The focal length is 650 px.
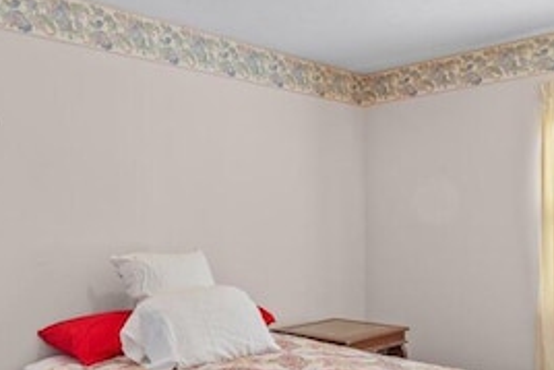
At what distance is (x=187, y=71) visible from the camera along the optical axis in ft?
12.5

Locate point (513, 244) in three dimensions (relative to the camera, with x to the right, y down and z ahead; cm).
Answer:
(149, 39, 433)

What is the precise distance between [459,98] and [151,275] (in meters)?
2.56

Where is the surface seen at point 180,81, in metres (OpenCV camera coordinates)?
(-0.57, -0.60, 3.78)

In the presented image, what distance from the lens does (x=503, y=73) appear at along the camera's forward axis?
14.5ft

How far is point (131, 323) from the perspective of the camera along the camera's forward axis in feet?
9.34

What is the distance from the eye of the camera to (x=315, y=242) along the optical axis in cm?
463

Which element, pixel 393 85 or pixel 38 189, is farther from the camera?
pixel 393 85

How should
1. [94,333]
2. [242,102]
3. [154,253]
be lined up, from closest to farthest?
[94,333] < [154,253] < [242,102]

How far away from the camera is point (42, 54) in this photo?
3109 millimetres

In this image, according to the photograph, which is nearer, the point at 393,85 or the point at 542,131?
the point at 542,131

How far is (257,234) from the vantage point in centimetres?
420

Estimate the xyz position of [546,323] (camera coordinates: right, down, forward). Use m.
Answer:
(1.61, 0.85, 4.08)

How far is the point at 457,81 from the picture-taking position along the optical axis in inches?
182

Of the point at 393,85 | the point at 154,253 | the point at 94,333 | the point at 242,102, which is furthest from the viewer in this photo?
the point at 393,85

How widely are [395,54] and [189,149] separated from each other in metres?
1.66

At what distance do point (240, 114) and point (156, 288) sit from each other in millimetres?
1430

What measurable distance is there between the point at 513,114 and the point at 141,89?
2388mm

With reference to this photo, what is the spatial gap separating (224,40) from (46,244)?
1.73m

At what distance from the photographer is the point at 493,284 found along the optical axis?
4.40m

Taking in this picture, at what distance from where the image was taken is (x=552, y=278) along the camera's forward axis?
4.07 meters

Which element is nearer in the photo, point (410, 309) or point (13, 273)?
point (13, 273)

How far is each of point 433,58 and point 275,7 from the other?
1.59 m
